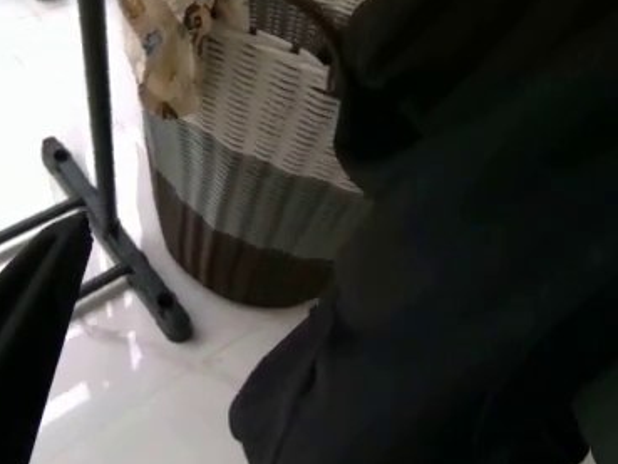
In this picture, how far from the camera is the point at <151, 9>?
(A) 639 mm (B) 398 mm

(B)

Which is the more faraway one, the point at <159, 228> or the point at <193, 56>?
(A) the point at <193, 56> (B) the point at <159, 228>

(B)

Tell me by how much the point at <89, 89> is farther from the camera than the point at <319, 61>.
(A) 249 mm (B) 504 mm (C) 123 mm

(C)

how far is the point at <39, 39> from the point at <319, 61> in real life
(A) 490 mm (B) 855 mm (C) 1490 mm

(B)

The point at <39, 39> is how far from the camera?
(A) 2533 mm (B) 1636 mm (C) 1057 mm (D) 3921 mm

(C)

